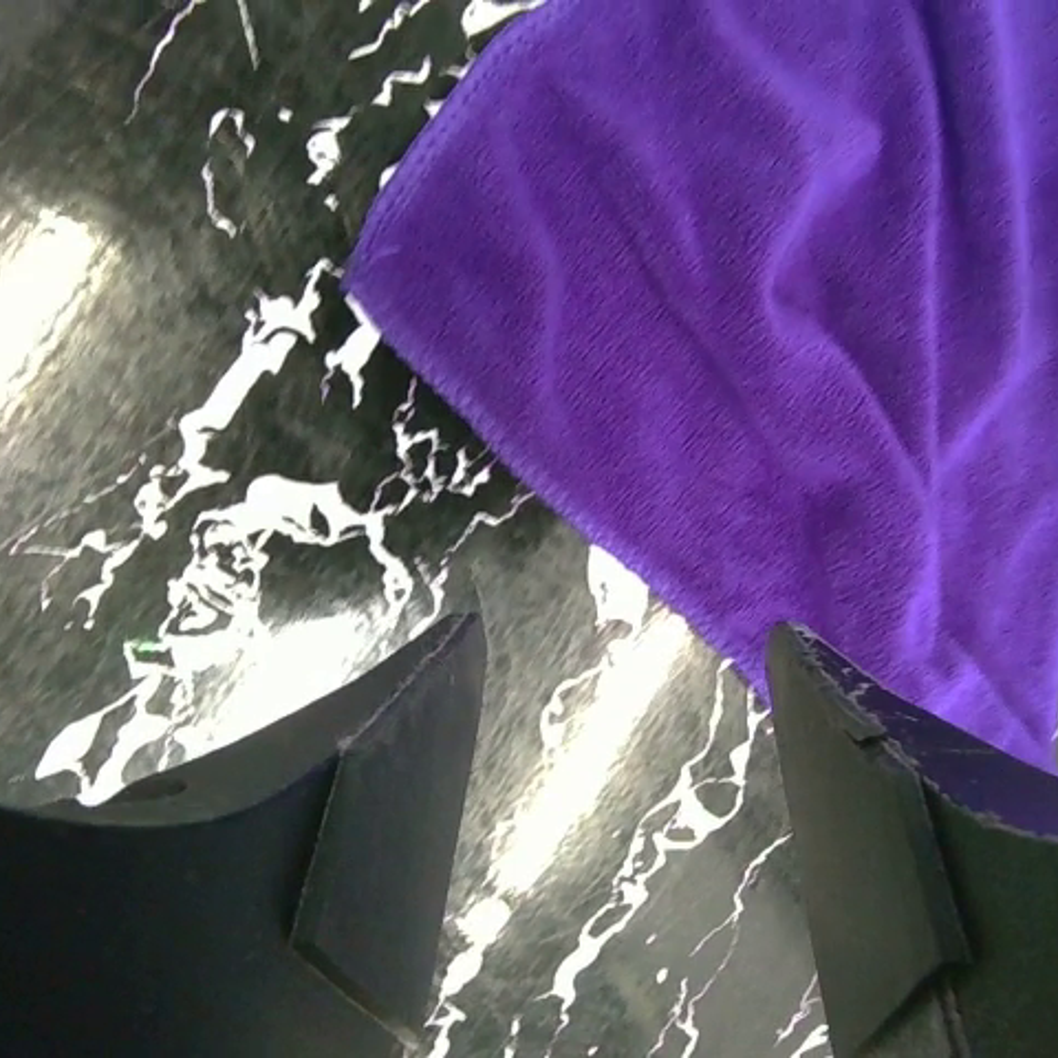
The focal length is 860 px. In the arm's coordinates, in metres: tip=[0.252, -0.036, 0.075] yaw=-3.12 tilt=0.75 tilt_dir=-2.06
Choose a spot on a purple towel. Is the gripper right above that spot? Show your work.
Purple towel: pixel (737, 263)
Where the gripper would land: (510, 557)
Gap right in the image ≈ 0.047 m
Gap up in the image ≈ 0.069 m
Image right, in the arm's axes = (cos(yaw), sin(yaw)) = (cos(-3.12), sin(-3.12)) = (-1.000, -0.022)
Image up, in the arm's axes = (-sin(yaw), cos(yaw)) = (0.022, -1.000)
Move = gap right × image right + gap up × image up = 0.047 × (-1.000, -0.022) + 0.069 × (0.022, -1.000) = (-0.045, -0.070) m
New position = tip + move = (0.252, -0.036) + (-0.045, -0.070) = (0.207, -0.106) m
Length of the move = √((-0.045)² + (-0.070)²) = 0.083 m
Lined up (within 0.02 m)? 0.083 ≥ 0.02, so no
